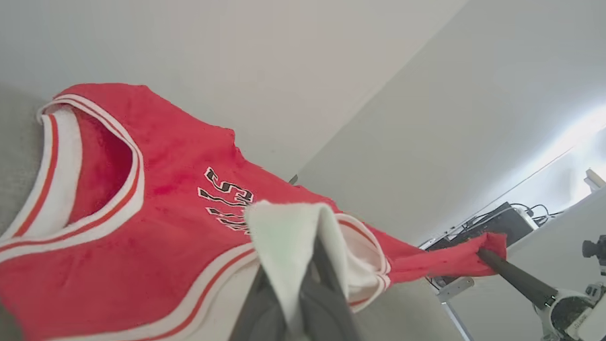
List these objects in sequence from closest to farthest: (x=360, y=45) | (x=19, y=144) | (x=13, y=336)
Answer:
1. (x=13, y=336)
2. (x=19, y=144)
3. (x=360, y=45)

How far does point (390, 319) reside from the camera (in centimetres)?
41.9

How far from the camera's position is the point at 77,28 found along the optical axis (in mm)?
381

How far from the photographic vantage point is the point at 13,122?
0.230 metres

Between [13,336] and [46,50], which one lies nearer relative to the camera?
[13,336]

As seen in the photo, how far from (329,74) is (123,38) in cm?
31.1

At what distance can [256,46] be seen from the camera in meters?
0.482

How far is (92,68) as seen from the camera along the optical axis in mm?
417

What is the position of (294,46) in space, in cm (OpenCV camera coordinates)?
(-1.3, -18.7, 50.3)

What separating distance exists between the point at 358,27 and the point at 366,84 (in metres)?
0.117

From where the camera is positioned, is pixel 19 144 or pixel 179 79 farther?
pixel 179 79

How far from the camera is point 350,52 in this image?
1.805ft

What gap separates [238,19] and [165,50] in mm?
105

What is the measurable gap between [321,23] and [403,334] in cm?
44.8

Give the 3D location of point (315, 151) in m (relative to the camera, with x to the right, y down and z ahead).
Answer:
(0.027, -0.040, 0.696)

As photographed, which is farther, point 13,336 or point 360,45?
point 360,45

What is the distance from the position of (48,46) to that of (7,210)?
0.293 meters

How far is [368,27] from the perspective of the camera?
1.728ft

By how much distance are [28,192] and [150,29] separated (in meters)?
0.286

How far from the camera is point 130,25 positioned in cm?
40.1

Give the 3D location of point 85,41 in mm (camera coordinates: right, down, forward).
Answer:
(-262, -156, 393)

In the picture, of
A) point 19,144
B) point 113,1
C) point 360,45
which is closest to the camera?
point 19,144

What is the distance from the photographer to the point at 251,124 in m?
0.581
